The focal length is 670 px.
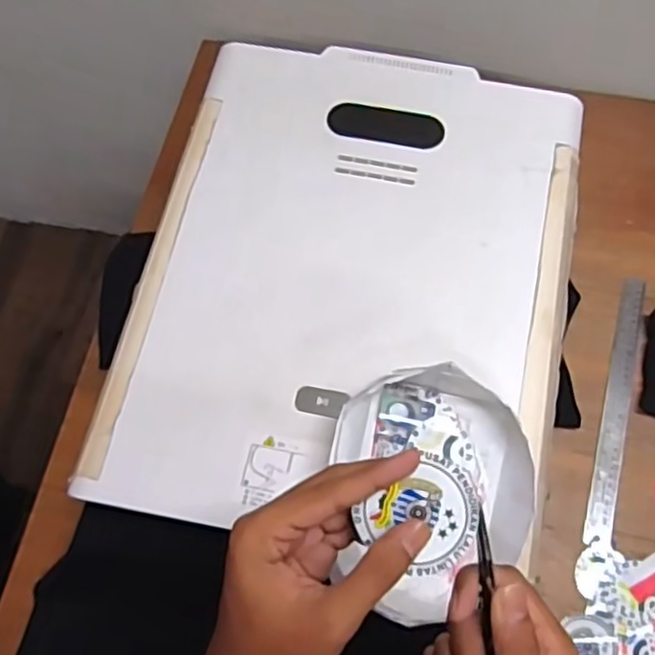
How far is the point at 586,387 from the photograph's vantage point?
754 mm

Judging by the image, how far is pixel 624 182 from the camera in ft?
2.840

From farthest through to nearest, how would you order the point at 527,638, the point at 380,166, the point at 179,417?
the point at 380,166 > the point at 179,417 > the point at 527,638

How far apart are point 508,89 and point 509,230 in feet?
0.558

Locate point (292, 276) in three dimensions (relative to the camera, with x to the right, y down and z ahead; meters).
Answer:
(-0.033, -0.050, 0.649)

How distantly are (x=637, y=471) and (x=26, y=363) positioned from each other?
4.775ft

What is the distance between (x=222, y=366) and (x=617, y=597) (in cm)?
46.6

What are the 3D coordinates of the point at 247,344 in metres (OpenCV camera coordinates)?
(-0.075, 0.016, 0.636)

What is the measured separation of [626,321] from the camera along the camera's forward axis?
0.785 meters

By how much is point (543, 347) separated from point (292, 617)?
37.1 centimetres

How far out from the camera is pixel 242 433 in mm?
610

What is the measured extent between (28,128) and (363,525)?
1780 millimetres

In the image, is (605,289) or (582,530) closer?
(582,530)

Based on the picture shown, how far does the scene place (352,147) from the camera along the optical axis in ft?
2.271

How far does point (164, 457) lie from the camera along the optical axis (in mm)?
601

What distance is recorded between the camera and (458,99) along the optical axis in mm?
702

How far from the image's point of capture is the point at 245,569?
1.098 ft

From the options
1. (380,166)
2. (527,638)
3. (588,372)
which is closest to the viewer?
(527,638)

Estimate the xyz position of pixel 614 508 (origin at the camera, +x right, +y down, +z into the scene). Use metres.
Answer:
(0.309, 0.194, 0.702)

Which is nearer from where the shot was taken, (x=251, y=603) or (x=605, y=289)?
(x=251, y=603)

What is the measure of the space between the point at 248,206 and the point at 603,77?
0.641m

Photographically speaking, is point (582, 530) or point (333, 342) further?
point (582, 530)

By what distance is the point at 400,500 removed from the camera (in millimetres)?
347
